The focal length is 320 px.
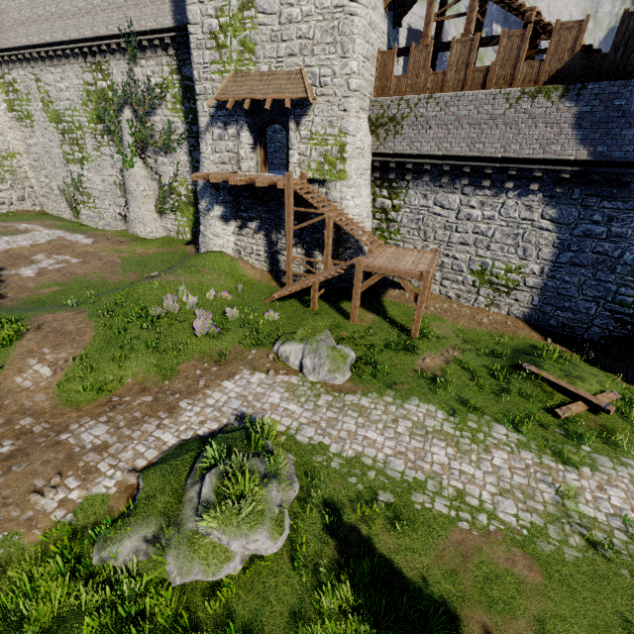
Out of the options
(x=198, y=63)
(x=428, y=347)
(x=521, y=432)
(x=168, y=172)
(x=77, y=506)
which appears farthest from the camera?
(x=168, y=172)

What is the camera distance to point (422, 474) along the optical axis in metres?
8.71

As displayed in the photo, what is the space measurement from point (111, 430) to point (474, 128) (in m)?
18.7

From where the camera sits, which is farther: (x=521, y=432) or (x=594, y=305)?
(x=594, y=305)

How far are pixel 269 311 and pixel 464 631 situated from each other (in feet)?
42.8

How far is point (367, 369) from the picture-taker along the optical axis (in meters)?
12.9

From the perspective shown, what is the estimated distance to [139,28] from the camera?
68.1 feet

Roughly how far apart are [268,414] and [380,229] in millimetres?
13822

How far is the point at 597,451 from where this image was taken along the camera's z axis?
966cm

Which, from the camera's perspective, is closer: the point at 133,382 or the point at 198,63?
the point at 133,382

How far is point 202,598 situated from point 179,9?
2813 centimetres

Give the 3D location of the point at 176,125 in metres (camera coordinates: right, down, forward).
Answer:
(-10.20, -13.96, 23.08)

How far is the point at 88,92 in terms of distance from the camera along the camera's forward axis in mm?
25047

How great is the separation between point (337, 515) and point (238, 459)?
2.76 metres

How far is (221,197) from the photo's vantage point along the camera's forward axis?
66.9 ft

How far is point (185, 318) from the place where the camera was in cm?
1499

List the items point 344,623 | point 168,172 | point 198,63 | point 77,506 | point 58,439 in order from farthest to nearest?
point 168,172 > point 198,63 > point 58,439 > point 77,506 > point 344,623

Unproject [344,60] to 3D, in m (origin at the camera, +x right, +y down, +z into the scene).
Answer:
(1.27, -11.97, 14.82)

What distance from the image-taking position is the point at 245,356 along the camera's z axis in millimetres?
13320

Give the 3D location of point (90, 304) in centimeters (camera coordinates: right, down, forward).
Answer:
(-1066, -58, 1492)

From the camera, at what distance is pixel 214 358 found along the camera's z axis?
1311 cm

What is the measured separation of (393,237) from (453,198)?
3915 millimetres

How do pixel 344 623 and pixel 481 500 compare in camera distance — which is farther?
pixel 481 500
